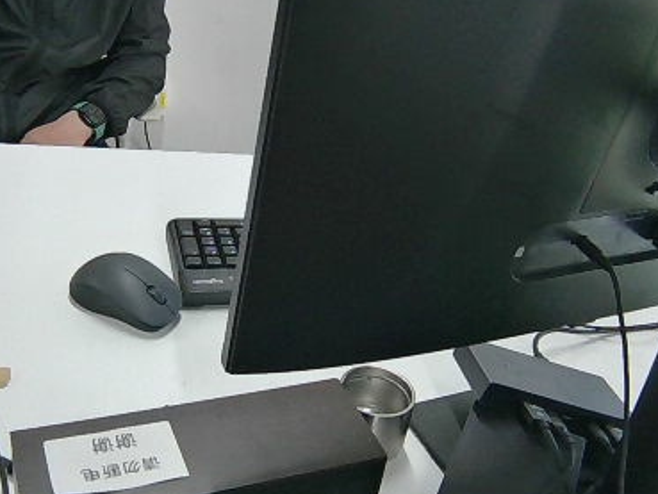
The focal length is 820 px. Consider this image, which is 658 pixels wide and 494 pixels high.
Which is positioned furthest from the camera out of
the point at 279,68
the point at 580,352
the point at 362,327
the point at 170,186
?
the point at 170,186

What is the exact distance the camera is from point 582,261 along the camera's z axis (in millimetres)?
540

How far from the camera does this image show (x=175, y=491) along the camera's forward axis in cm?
47.8

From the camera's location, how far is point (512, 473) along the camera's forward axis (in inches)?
22.63

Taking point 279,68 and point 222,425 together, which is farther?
point 222,425

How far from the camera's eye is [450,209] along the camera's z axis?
458 mm

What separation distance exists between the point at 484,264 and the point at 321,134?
15.3 centimetres

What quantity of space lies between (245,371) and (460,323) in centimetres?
14.1

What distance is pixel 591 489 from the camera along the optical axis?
0.58m

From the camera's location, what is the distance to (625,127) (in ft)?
1.57

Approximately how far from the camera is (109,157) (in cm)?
97.8

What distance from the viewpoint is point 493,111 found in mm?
428

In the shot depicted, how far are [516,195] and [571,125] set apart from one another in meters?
0.05

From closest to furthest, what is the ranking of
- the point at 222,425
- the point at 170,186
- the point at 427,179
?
the point at 427,179 < the point at 222,425 < the point at 170,186

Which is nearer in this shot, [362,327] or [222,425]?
[362,327]

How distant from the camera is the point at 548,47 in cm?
42.0

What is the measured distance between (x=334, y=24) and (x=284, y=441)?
0.918 feet

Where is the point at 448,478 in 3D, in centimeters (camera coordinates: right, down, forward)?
(8.0, 15.7, 56.1)

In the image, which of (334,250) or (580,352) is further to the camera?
(580,352)

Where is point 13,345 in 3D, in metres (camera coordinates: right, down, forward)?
(-0.261, 0.081, 0.665)

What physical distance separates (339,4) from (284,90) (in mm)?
44

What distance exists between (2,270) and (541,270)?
1.611 ft

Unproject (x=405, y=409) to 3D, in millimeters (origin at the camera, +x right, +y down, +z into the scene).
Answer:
(55, 116, 593)
